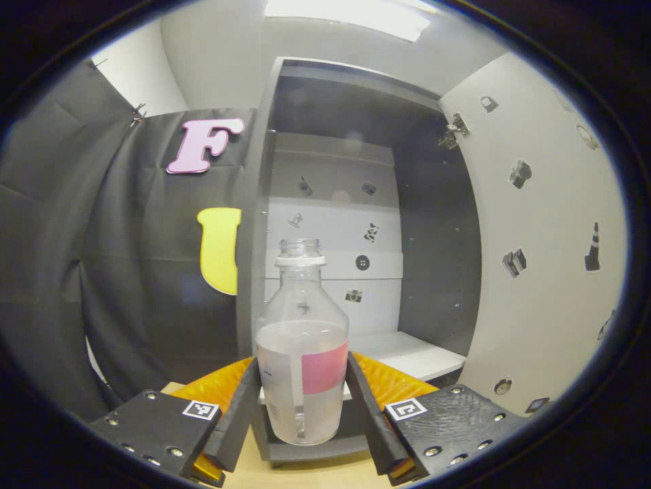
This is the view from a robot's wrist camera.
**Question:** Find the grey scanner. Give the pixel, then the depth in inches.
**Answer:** I don't see the grey scanner anywhere in the frame.

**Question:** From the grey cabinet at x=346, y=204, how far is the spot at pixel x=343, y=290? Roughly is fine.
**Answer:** approx. 10 in

